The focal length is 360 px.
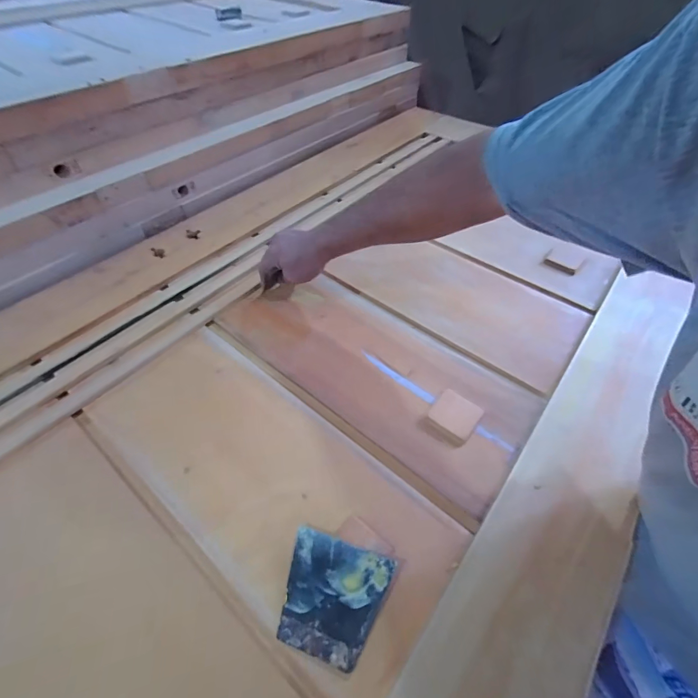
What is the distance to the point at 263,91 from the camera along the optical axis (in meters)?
0.867

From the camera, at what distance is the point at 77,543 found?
0.428m

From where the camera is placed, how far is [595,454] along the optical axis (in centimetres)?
44.4

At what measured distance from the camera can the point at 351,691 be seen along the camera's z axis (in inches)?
12.56

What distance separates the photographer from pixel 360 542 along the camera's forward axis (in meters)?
0.389

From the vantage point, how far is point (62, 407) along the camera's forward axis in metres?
0.494

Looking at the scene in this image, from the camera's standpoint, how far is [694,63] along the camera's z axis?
206 mm

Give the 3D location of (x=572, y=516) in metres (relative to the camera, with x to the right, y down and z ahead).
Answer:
(0.254, 0.189, 0.407)

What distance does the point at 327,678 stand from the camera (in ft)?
1.077

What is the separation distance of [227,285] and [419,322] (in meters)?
0.350

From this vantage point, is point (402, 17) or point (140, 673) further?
point (402, 17)

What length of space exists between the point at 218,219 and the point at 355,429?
54.8cm

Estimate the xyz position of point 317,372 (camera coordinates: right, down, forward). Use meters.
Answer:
(-0.047, 0.035, 0.542)

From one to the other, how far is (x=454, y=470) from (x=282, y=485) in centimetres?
21.5

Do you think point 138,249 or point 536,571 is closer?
point 536,571

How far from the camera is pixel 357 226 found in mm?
465

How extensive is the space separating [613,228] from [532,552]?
13.17 inches

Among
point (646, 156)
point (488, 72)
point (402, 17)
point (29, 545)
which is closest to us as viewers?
point (646, 156)

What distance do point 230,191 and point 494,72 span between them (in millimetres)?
1194

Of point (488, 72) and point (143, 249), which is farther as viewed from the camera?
point (488, 72)

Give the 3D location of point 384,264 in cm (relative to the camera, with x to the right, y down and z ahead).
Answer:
(6.7, -16.1, 68.0)

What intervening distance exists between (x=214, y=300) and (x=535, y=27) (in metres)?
1.503

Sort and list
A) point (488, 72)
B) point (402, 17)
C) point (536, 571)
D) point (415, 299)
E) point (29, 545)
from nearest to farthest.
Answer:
point (536, 571)
point (29, 545)
point (415, 299)
point (402, 17)
point (488, 72)
